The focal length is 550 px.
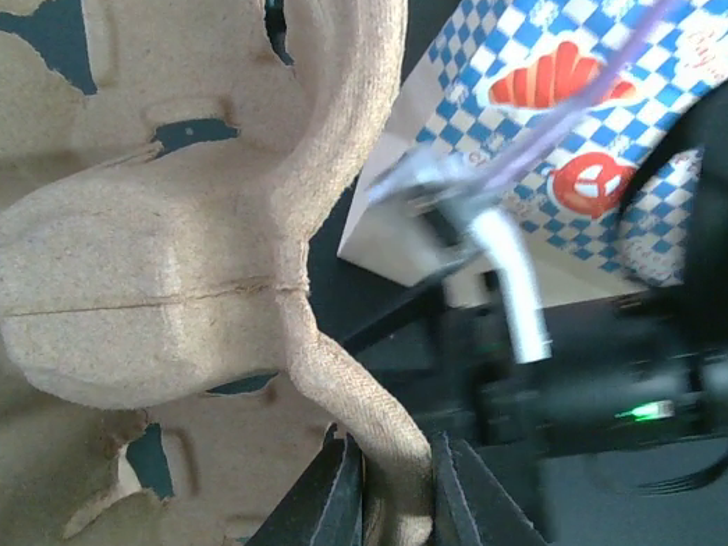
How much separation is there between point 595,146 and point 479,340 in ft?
0.573

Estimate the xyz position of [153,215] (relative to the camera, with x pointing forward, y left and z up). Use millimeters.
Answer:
(85, 32, 9)

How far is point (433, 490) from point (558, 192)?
0.283 meters

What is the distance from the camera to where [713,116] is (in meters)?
0.141

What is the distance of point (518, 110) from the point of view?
295 millimetres

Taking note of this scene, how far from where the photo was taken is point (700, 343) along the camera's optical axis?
17.4 centimetres

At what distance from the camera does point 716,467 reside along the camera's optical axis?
0.480 metres

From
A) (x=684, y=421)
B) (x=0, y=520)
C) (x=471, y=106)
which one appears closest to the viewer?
(x=0, y=520)

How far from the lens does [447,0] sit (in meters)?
0.667

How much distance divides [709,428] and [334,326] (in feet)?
0.815

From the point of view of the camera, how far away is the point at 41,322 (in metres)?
0.090

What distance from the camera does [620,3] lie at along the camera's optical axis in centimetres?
24.5

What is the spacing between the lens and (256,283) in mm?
88

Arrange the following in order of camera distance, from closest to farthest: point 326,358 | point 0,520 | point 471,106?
point 326,358, point 0,520, point 471,106

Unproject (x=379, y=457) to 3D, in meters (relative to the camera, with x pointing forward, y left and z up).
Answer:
(0.085, -0.002, -0.029)

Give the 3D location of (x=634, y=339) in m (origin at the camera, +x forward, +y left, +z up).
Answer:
(0.181, -0.092, -0.023)

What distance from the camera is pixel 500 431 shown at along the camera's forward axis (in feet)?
0.539

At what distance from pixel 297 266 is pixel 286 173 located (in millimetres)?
14

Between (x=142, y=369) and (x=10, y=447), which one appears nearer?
(x=142, y=369)

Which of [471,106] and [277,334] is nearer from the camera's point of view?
[277,334]

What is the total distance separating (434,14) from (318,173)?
63.6cm

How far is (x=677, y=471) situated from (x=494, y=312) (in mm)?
375

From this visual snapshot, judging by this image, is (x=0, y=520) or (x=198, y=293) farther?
(x=0, y=520)
